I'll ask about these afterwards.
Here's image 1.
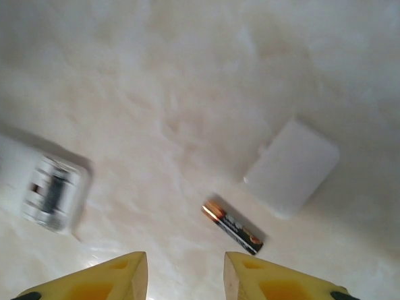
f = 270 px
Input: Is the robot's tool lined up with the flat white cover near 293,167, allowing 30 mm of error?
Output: no
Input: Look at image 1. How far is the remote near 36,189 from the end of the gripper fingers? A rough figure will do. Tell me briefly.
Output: 155 mm away.
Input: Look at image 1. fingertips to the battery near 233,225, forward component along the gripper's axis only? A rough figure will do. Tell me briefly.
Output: Approx. 62 mm.
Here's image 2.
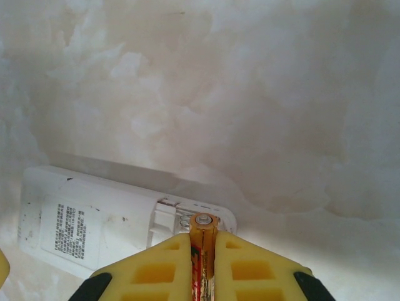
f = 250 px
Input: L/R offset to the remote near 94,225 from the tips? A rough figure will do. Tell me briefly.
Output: 53 mm to the left, approximately.
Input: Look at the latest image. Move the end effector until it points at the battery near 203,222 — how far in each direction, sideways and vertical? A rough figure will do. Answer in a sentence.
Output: Adjust 0 mm to the right and 13 mm up.
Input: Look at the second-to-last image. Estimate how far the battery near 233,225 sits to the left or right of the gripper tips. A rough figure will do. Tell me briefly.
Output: Roughly 30 mm to the right for the battery near 233,225.
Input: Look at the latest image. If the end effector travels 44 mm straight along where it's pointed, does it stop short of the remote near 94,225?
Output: no
